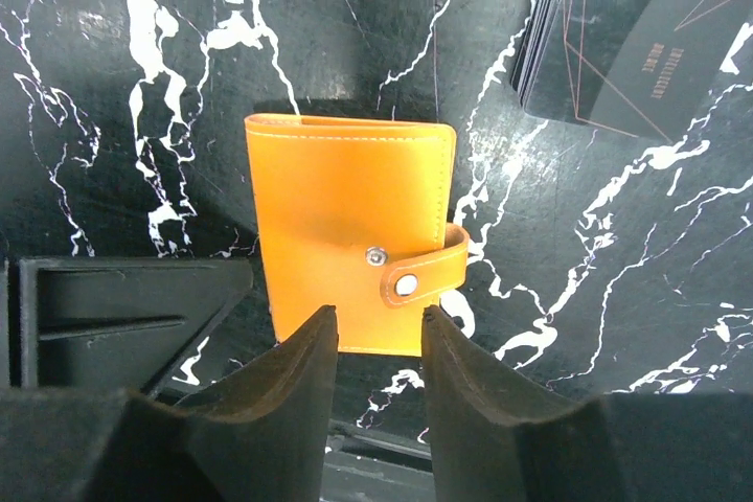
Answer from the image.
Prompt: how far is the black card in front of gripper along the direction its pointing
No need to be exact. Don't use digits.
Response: fifty-two millimetres

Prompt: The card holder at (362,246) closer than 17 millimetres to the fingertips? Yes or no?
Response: no

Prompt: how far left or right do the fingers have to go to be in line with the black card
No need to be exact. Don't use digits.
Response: seventy-five millimetres right

